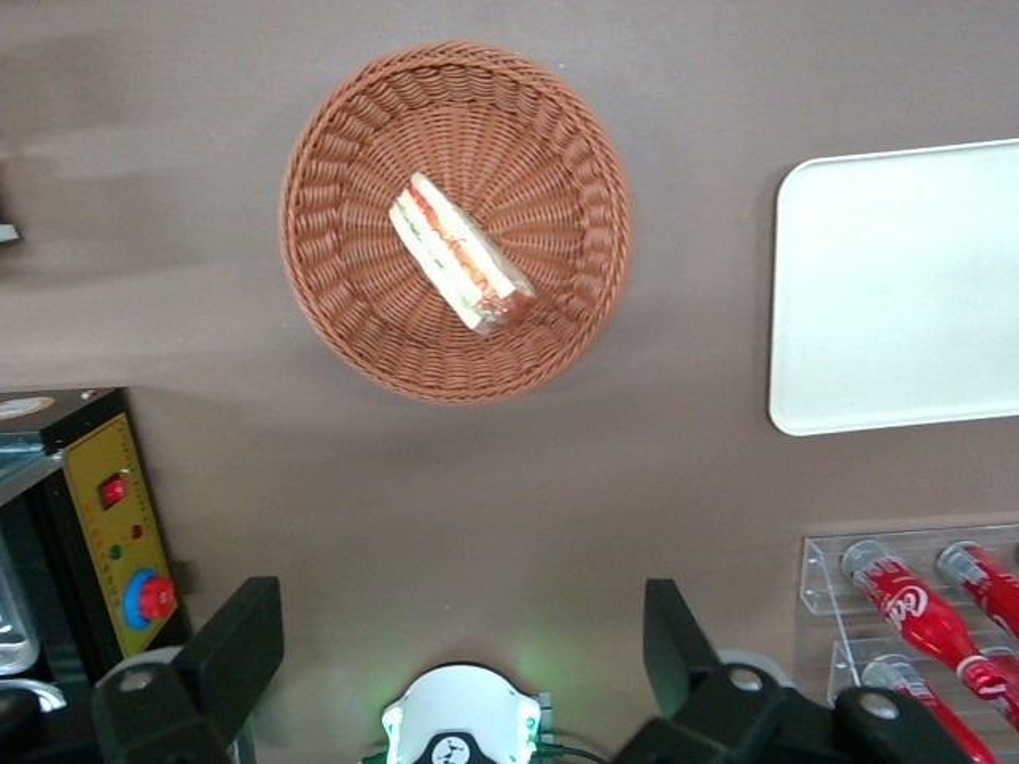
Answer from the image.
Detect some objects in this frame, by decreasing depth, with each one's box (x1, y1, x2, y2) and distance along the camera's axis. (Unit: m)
red soda bottle: [936, 541, 1019, 637]; 0.654 m
white rectangular tray: [771, 140, 1019, 435]; 0.579 m
red soda bottle: [841, 540, 1008, 700]; 0.578 m
black and yellow machine: [0, 388, 189, 684]; 0.529 m
brown wicker basket: [282, 41, 631, 403]; 0.526 m
wrapped sandwich: [388, 173, 537, 334]; 0.460 m

